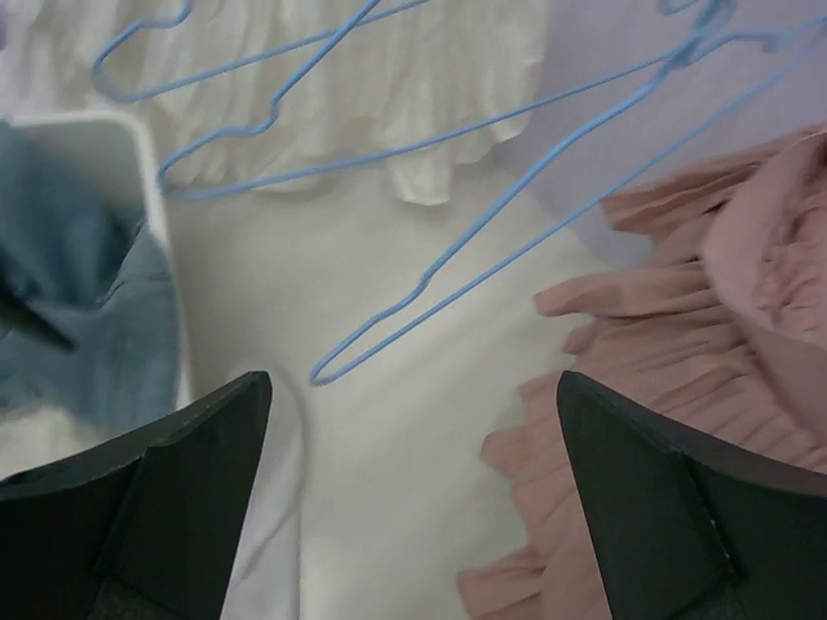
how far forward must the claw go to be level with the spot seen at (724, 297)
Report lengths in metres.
about 0.084 meters
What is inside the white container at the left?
Blue-grey cloth
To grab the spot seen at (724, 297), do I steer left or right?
right
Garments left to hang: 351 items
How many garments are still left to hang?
There are 351 items left to hang.
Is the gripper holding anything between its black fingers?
No, the fingers are open and nothing is gripped between them.
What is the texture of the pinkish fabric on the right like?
It is gathered into ruffles and folds.
